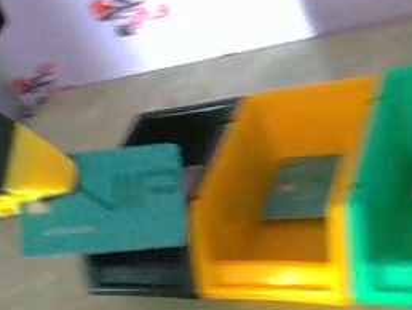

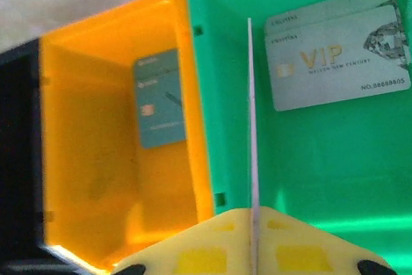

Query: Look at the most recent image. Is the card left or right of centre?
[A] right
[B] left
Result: [A]
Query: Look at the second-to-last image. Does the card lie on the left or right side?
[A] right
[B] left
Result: [B]
